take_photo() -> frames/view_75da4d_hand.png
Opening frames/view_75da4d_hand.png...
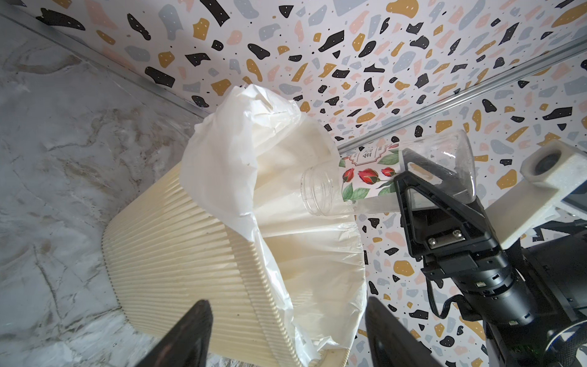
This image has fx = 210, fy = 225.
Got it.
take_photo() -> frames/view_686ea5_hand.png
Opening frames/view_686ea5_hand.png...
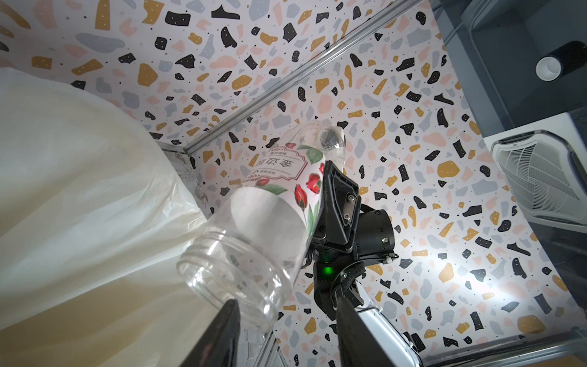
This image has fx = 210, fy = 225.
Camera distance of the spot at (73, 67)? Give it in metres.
0.379
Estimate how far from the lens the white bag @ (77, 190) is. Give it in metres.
0.192
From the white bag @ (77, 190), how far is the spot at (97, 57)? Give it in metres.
0.334
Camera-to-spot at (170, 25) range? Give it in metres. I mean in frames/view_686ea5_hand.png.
0.393
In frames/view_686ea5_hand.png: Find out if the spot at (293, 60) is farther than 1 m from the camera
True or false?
false
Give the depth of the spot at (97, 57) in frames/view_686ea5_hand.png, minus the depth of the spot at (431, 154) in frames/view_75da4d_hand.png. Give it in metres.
0.204
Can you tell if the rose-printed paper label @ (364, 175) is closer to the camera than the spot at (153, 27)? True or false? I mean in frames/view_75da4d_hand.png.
true
